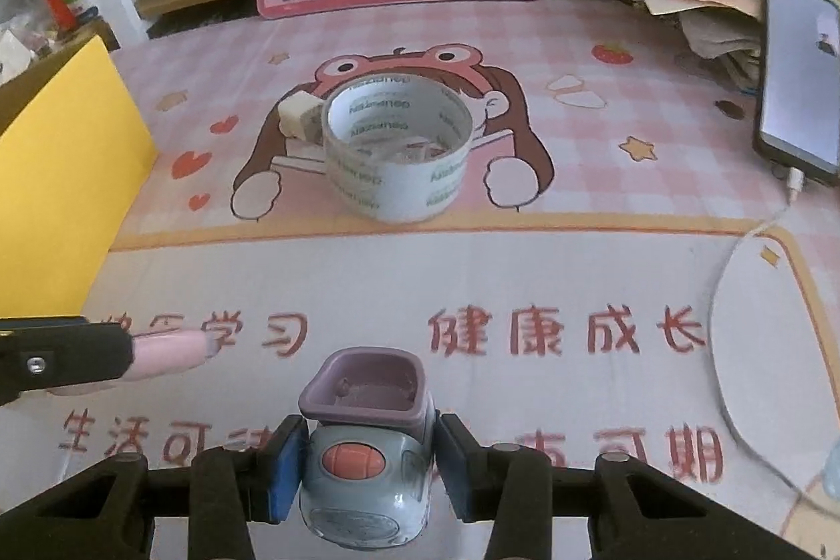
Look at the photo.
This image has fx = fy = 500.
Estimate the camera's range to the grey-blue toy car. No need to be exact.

116 millimeters.

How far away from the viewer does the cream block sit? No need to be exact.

322 millimeters.

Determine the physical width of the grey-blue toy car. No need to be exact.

32 millimeters.

